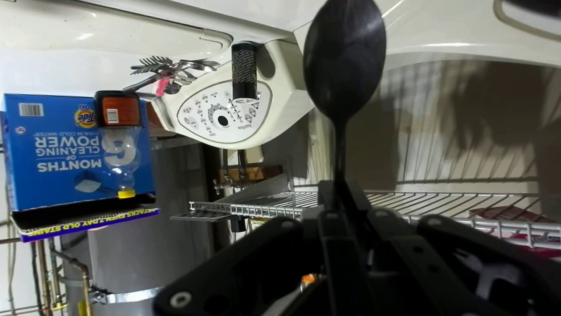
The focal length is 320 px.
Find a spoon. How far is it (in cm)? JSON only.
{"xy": [344, 59], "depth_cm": 15.0}
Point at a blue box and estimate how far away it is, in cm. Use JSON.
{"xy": [74, 153], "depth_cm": 73.4}
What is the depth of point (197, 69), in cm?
61.5
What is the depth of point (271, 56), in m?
0.536
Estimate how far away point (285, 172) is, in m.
1.090
